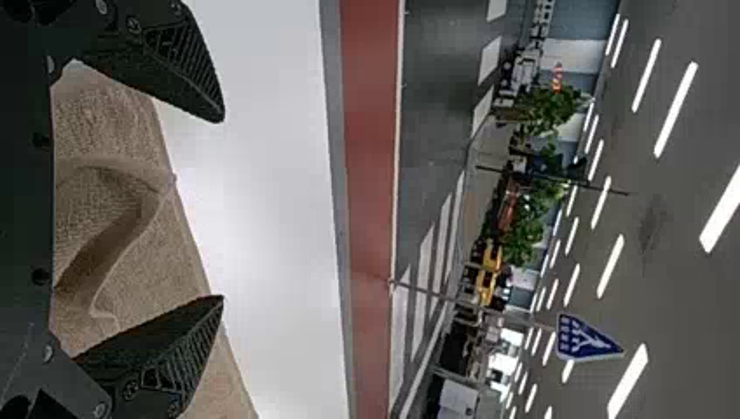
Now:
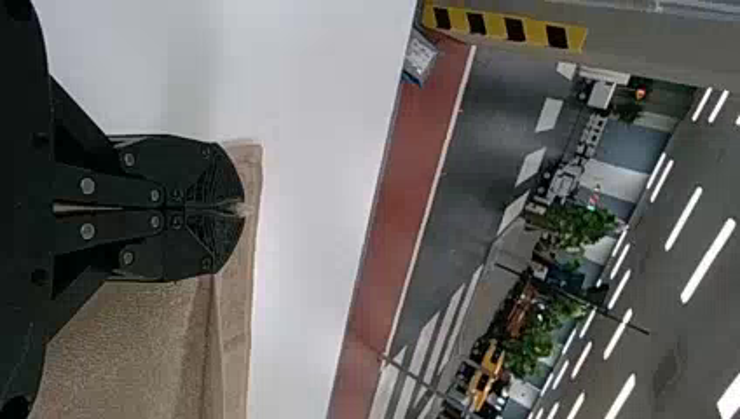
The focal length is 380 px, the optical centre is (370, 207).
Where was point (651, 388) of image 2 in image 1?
[639, 241]
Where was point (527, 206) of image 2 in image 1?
[495, 103]
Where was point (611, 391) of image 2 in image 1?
[603, 255]
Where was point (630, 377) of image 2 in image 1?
[619, 238]
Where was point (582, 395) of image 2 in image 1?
[577, 266]
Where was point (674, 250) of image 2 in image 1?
[641, 109]
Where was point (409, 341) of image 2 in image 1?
[411, 260]
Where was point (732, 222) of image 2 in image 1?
[693, 65]
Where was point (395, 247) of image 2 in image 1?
[374, 173]
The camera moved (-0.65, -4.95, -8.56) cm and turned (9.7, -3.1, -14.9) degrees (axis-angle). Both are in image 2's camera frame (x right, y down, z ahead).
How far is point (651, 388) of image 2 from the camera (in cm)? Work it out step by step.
In image 1: (639, 241)
Lens distortion: small
Corrected for the turn = (639, 241) rotated by (-9.7, 3.1, 14.9) degrees = (656, 388)
Shift in x = 656 - 651 = 5 px, too small to triangulate
Depth by eye ~ 492.5 cm
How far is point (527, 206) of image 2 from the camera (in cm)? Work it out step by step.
In image 1: (495, 103)
Lens distortion: small
Corrected for the turn = (495, 103) rotated by (-9.7, 3.1, 14.9) degrees = (529, 205)
Shift in x = 529 - 527 = 2 px, too small to triangulate
Depth by eye ~ 867.9 cm
